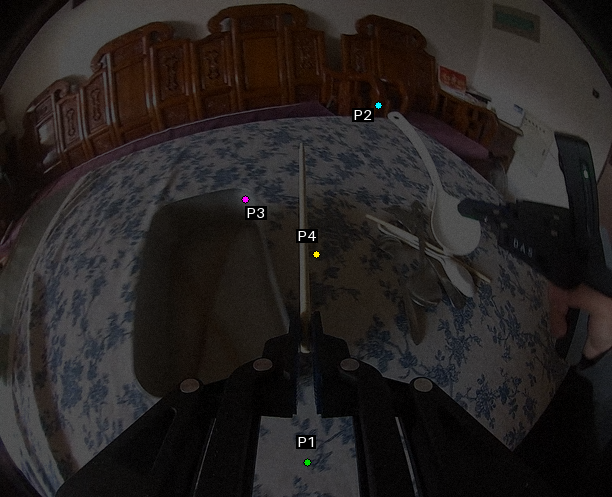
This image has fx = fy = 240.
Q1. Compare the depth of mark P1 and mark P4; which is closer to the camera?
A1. That would be mark P1.

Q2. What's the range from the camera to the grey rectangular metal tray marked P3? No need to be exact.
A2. Roughly 254 millimeters from the viewpoint.

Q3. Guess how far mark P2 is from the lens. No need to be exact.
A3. 662 millimeters or so.

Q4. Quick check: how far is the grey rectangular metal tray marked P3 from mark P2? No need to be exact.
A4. approx 700 millimeters

